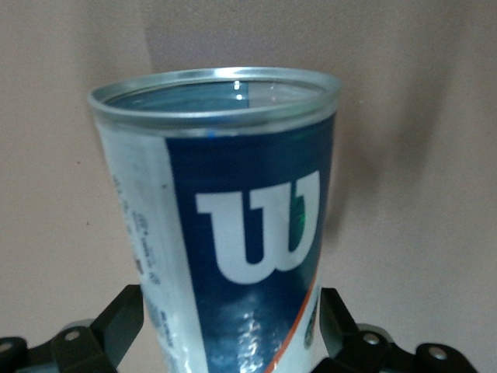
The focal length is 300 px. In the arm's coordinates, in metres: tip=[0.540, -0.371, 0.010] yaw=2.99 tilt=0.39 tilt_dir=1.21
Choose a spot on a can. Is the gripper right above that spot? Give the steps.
Can: at (218, 153)
Going straight down, the gripper lands at: (236, 275)
Offset right in the image ≈ 0.006 m, ignoring height (the point only appears left of the landing spot because of the viewpoint)
Offset up in the image ≈ 0.100 m
Image right, in the arm's axes = (cos(yaw), sin(yaw)) = (cos(2.99), sin(2.99)) = (-0.989, 0.151)
Image up, in the arm's axes = (-sin(yaw), cos(yaw)) = (-0.151, -0.989)
Move = offset right × image right + offset up × image up = 0.006 × (-0.989, 0.151) + 0.100 × (-0.151, -0.989) = (-0.021, -0.098) m
Target = tip + move = (0.540, -0.371) + (-0.021, -0.098) = (0.519, -0.469) m
Length of the move = √((-0.021)² + (-0.098)²) = 0.100 m
Lined up (within 0.02 m)? 0.100 ≥ 0.02, so no
